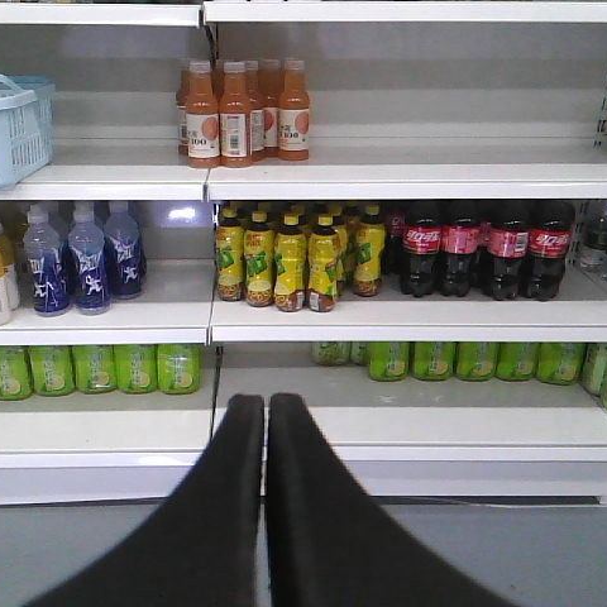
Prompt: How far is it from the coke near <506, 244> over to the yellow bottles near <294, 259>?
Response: 45 centimetres

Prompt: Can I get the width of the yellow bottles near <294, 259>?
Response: 6 centimetres

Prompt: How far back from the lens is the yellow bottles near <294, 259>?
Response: 127 centimetres

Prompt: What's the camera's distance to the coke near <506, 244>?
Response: 132 centimetres

